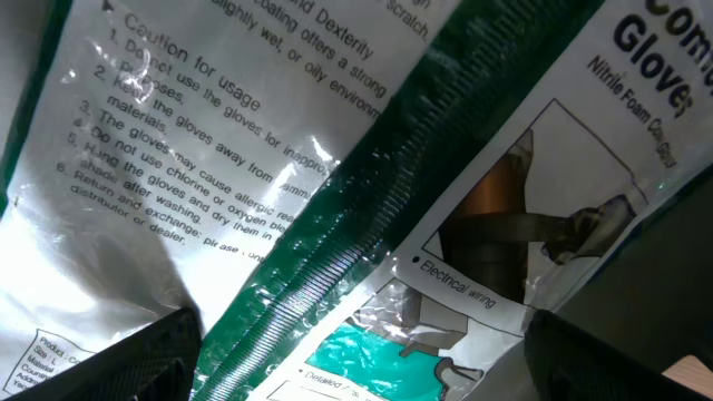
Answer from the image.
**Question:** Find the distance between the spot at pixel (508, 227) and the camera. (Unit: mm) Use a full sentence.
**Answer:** From where the picture was taken, the spot at pixel (508, 227) is about 92 millimeters away.

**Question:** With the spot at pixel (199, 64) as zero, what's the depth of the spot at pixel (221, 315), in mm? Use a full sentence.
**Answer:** Measured from the camera, the spot at pixel (221, 315) sits behind the spot at pixel (199, 64) by 27 millimeters.

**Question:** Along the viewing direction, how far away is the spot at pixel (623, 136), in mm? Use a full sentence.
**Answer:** Along the camera's viewing axis, the spot at pixel (623, 136) is 86 millimeters out.

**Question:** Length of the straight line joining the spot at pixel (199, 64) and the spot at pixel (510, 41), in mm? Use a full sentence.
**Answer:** The actual distance between the spot at pixel (199, 64) and the spot at pixel (510, 41) is close to 61 millimeters.

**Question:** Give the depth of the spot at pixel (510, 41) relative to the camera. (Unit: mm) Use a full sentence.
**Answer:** The estimated depth of the spot at pixel (510, 41) from the camera is 72 millimeters.

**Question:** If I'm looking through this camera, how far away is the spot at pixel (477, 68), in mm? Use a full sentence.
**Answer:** The spot at pixel (477, 68) is at a depth of 74 millimeters.

